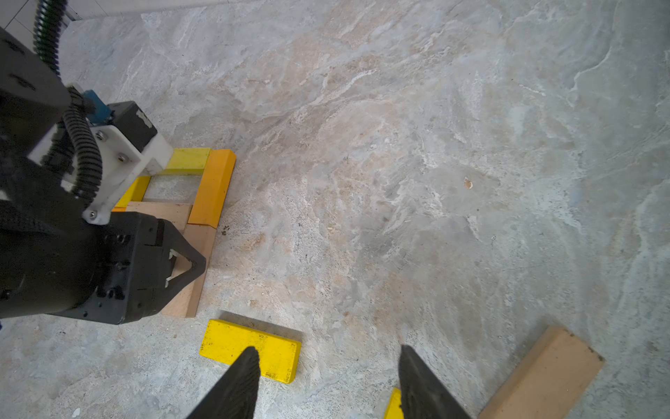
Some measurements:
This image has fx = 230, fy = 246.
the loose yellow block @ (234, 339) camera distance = 217 millimeters
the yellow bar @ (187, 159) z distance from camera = 301 millimeters
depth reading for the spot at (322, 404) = 200 millimeters
